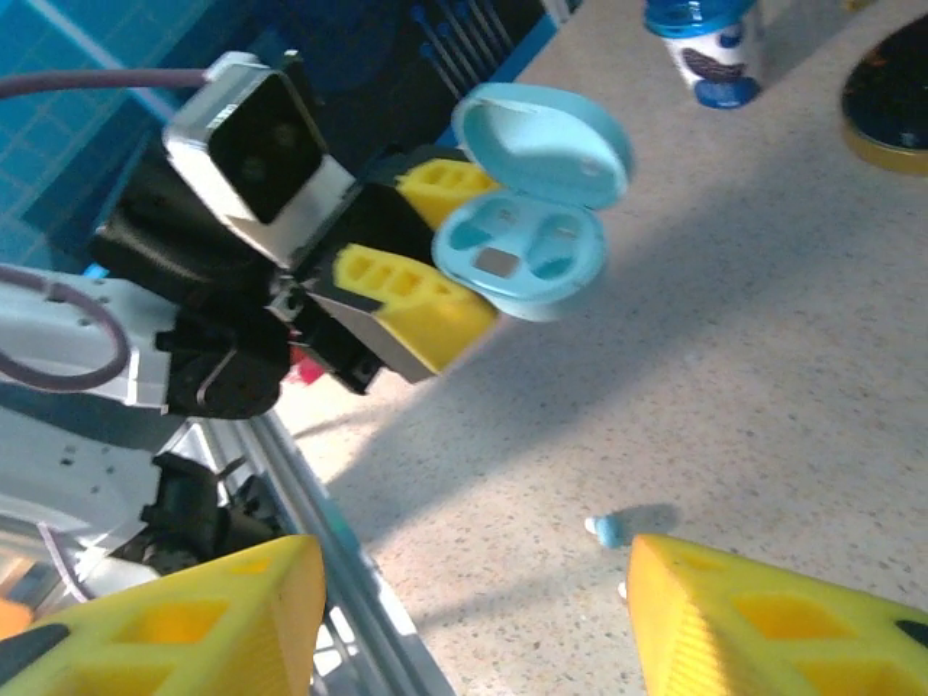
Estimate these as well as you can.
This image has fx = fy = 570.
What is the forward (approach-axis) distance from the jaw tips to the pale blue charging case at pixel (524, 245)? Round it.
10 centimeters forward.
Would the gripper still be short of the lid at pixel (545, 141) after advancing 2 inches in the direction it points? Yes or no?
Yes
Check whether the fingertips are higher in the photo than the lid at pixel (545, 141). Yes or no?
No.
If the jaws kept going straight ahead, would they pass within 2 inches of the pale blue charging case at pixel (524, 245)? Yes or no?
Yes
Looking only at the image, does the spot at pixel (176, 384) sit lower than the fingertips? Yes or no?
No.
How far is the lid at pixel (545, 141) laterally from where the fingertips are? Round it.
2 centimeters right to line up with the lid at pixel (545, 141).
